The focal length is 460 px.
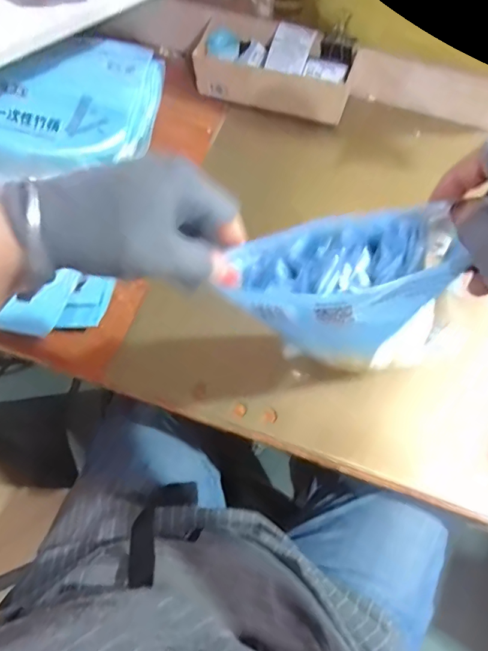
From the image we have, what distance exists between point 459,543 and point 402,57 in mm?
862

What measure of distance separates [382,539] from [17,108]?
2.243 ft

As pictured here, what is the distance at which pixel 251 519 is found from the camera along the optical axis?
46.9 cm

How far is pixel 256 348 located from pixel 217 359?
45 mm

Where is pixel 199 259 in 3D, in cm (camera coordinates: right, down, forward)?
(-2.6, -3.9, 26.9)

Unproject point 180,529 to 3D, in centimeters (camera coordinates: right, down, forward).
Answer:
(-6.5, 20.8, 46.8)

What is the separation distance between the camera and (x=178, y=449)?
1.812ft

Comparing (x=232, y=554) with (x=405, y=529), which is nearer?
(x=232, y=554)

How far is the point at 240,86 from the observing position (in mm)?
612

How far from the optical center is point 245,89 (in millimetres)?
612

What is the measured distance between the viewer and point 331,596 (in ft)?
1.442

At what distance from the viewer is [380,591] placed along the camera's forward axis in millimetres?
458

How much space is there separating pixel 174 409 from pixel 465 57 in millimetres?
566

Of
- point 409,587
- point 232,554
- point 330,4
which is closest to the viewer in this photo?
point 232,554

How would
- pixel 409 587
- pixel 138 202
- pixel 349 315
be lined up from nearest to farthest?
pixel 138 202
pixel 349 315
pixel 409 587

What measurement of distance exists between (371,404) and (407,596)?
192 millimetres

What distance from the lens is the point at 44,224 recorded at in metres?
0.219

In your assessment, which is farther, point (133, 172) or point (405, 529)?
point (405, 529)

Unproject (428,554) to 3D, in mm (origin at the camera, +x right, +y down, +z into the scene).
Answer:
(193, 239, 479)

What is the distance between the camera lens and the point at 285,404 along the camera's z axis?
49.9cm

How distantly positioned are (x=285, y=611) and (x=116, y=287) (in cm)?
37.3

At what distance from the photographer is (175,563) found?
0.382 meters
